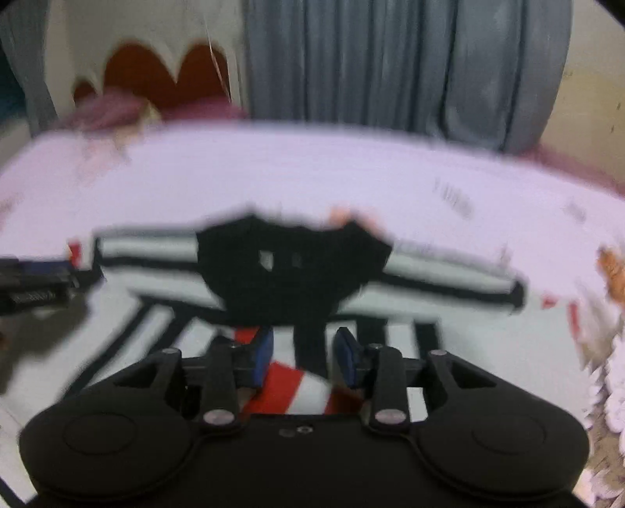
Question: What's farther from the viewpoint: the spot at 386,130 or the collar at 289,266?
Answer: The spot at 386,130

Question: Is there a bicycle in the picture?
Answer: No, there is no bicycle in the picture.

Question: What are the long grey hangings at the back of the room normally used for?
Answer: Curtains are normally used to cover a window and block light or give privacy.

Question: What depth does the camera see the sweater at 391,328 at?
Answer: Approx. 15.7 centimetres

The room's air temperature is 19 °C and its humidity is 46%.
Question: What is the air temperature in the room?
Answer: The air temperature in the room is 19 °C.

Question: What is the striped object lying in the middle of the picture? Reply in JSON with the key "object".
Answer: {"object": "long-sleeved top"}

